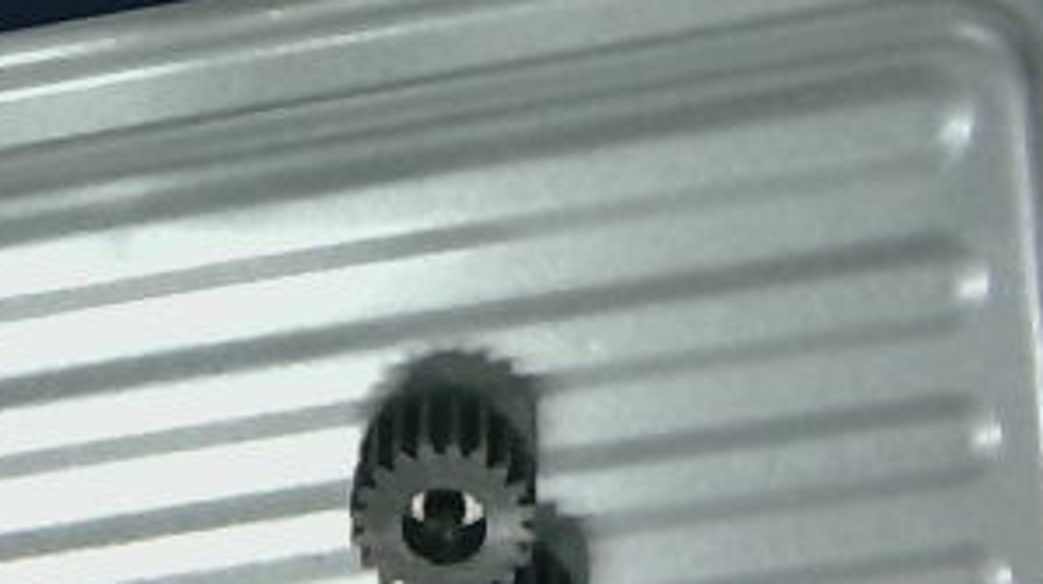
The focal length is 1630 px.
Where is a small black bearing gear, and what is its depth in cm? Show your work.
Position in the image: (442, 480)
Edge pixels: (351, 496), (533, 496)
Size in the image = 533 - 351 = 182 px
True size ≈ 2.1 cm
Distance from the camera = focal length · true size / size in the image = 1630 · 2.1 / 182 = 18.8 cm
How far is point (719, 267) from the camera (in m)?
0.19
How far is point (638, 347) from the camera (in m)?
0.19
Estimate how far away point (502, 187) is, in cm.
18.6
